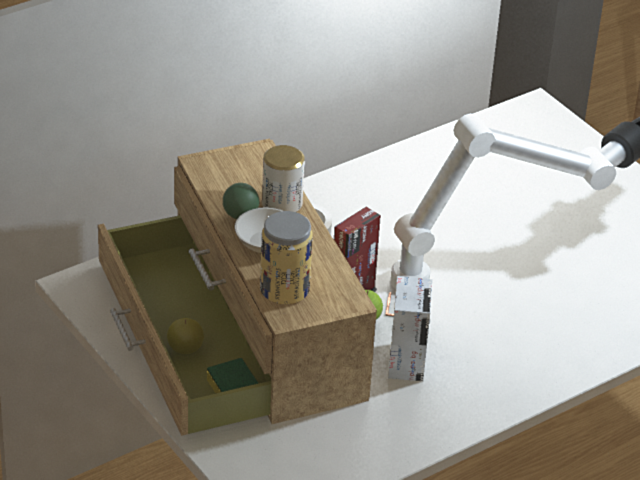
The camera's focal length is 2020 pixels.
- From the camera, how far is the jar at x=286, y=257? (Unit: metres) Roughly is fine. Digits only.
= 3.4
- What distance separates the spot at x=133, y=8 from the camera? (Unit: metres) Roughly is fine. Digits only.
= 3.8
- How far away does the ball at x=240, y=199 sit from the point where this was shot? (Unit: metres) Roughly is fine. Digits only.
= 3.6
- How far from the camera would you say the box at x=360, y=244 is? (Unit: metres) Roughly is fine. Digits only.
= 3.7
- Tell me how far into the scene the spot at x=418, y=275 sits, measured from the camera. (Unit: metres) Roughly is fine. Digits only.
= 3.8
